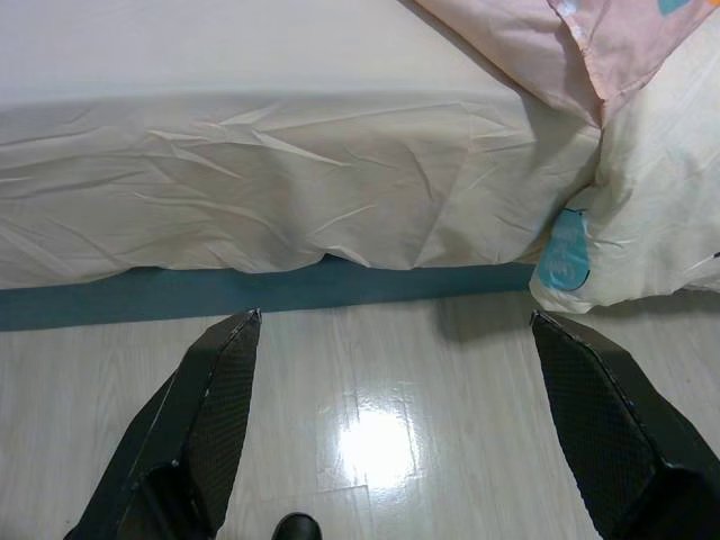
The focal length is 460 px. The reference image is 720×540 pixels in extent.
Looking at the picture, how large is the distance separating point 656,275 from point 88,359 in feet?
2.487

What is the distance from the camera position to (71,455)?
1.944 feet

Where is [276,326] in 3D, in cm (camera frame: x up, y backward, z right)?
(-9.9, -68.9, -15.5)

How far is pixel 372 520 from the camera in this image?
2.024 ft

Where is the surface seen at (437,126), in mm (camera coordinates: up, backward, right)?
(110, -359, 50)

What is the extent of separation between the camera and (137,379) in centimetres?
64.3

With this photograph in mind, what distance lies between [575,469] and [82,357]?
73.5cm

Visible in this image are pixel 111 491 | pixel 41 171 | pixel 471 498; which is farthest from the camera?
pixel 471 498

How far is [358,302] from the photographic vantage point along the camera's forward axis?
71.8cm

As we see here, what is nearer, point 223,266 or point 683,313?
point 223,266

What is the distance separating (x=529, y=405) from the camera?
2.343ft

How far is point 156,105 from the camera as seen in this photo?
0.320 m

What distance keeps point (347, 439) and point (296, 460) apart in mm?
79

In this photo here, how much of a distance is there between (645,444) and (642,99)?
0.376m

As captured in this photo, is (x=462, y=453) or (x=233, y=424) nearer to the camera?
(x=233, y=424)

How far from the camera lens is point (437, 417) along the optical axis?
2.259ft

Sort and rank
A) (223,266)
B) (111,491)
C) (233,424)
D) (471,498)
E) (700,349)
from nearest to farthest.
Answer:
1. (111,491)
2. (233,424)
3. (223,266)
4. (471,498)
5. (700,349)

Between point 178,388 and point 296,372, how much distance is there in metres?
0.620

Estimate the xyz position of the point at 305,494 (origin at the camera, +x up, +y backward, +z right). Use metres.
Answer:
(-0.325, -0.616, -0.100)

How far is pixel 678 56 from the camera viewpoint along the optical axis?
14.28 inches

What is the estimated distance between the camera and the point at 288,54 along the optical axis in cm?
33.9

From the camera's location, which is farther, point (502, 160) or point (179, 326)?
point (179, 326)

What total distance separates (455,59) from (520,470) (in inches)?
23.46
